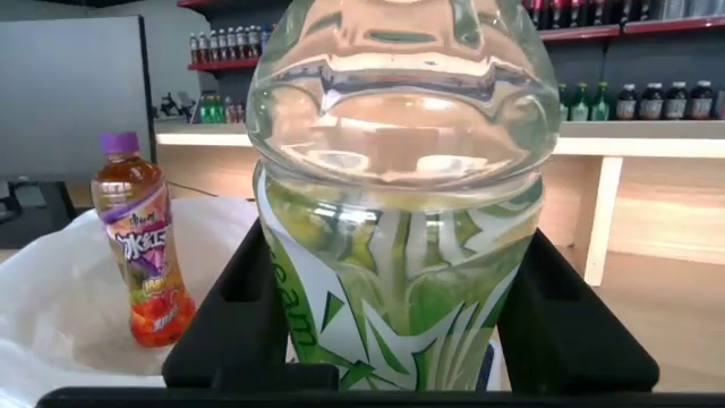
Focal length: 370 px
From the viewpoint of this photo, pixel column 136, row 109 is 689 millimeters away.
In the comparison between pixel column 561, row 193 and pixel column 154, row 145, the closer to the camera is pixel column 561, row 193.
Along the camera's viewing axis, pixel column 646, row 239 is 492 millimeters out.
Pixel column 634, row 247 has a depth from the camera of 500 millimeters.
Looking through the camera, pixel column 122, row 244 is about 358 millimeters away.
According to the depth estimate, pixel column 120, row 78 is 688 millimeters from the camera.
